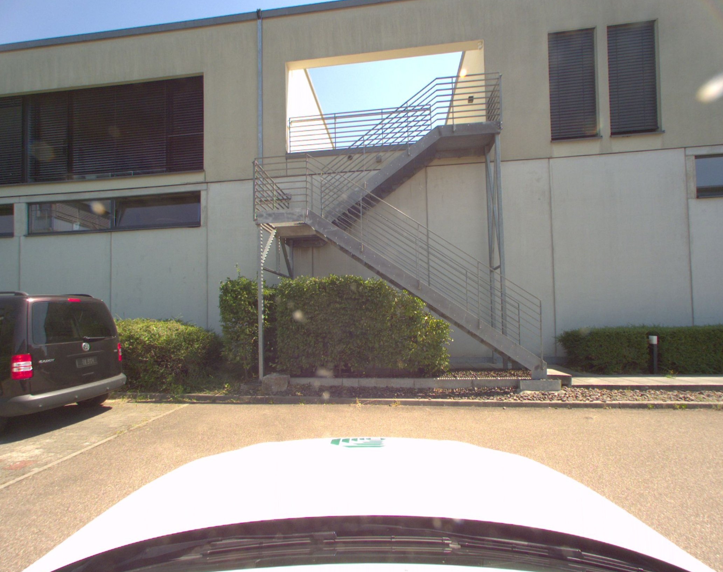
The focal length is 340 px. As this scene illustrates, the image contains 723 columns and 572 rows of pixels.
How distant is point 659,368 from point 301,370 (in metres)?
7.06

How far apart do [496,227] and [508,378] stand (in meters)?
3.32

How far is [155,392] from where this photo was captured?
619 cm

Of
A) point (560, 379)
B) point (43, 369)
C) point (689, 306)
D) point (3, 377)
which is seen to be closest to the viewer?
point (3, 377)

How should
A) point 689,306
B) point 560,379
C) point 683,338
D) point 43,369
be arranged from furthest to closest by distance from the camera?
point 689,306, point 683,338, point 560,379, point 43,369

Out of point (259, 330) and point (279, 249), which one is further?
point (279, 249)

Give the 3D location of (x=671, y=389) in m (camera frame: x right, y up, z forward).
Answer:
(5.09, -1.68, 5.60)

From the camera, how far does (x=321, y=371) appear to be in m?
6.90

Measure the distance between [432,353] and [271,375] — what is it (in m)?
3.01

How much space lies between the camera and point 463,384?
593 centimetres

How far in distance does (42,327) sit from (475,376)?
21.5 feet

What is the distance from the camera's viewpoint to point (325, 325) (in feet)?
20.3

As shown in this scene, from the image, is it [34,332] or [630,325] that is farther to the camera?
[630,325]

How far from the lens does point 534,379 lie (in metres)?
5.75

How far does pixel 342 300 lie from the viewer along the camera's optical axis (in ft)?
20.3

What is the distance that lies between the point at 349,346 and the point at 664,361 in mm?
6099

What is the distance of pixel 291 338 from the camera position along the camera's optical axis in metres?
6.25

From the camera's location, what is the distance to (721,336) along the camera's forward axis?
21.3 ft

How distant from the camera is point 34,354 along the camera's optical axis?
166 inches

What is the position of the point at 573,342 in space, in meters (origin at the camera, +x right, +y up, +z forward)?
(4.48, -1.19, 7.24)

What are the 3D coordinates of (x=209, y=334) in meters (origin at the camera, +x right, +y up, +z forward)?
(-3.24, -1.03, 7.12)

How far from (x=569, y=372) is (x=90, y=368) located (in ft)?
27.8

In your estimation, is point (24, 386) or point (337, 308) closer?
point (24, 386)
